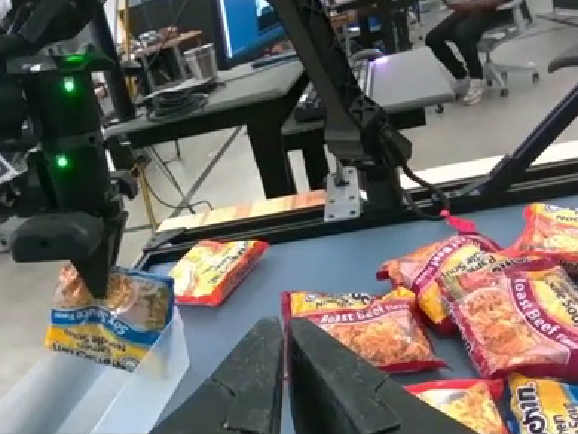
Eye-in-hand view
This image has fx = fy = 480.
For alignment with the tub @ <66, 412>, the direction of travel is left.
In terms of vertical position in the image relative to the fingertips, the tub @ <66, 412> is further down.
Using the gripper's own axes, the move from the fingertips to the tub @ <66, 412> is 18.3 cm to the left, 25.4 cm down and 29.3 cm forward.
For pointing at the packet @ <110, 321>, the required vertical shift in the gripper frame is down.
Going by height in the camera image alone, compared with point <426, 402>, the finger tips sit higher.
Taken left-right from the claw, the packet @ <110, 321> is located 13.3 cm to the left.
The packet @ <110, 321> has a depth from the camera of 45.1 cm.
